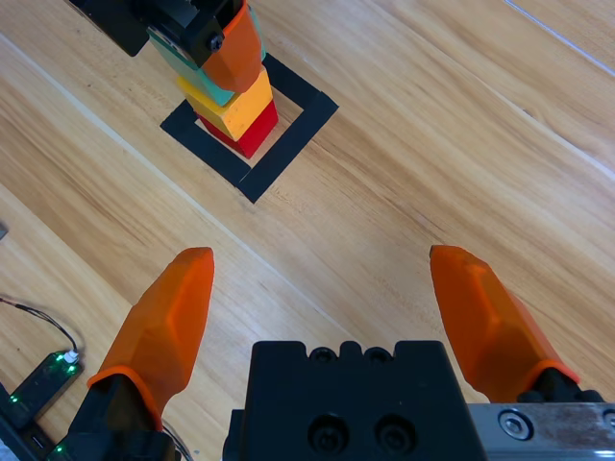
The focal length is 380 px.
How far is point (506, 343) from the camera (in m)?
0.10
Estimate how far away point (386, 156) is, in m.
0.29
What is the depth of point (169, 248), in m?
0.29
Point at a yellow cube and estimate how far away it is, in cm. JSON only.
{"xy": [233, 117], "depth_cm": 22.7}
